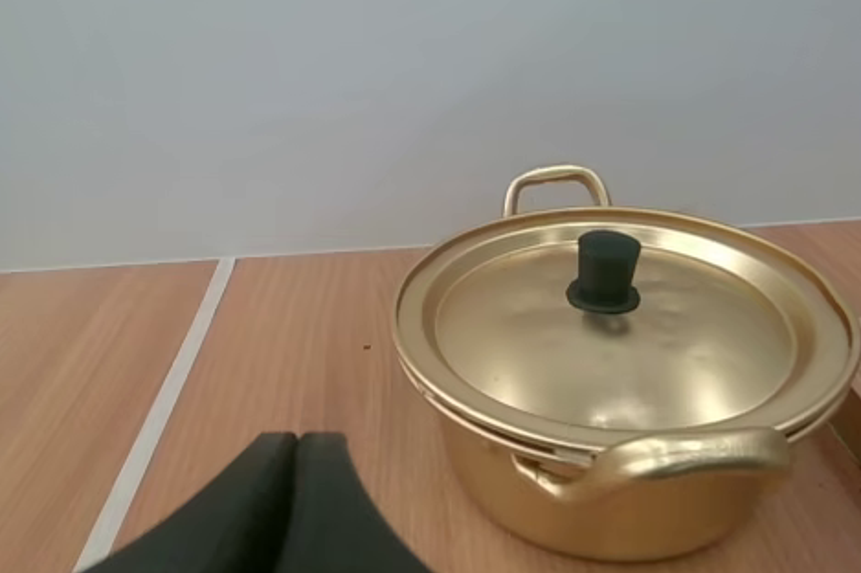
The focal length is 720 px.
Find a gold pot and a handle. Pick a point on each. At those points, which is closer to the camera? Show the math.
Gold pot: pixel (623, 364), depth ~ 24.6 cm
Handle: pixel (757, 452), depth ~ 18.7 cm
Comparison: 18.7 < 24.6
Closer: handle
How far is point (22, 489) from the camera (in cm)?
32.3
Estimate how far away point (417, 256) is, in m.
0.489
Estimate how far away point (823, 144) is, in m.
0.449
